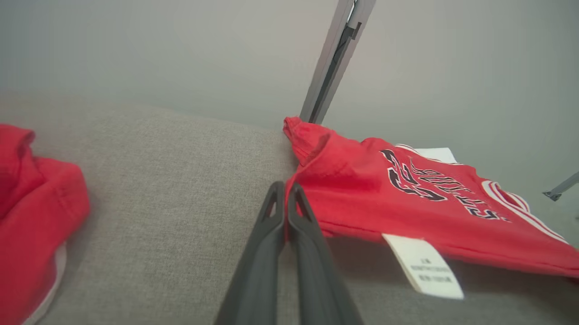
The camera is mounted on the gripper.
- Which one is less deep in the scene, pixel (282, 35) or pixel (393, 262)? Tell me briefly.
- Should be pixel (393, 262).
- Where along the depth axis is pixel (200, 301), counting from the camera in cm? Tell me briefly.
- 13.6 cm from the camera.
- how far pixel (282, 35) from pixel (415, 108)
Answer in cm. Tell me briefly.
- About 39.8 cm.
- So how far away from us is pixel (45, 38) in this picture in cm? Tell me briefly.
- Roughly 43.3 cm.
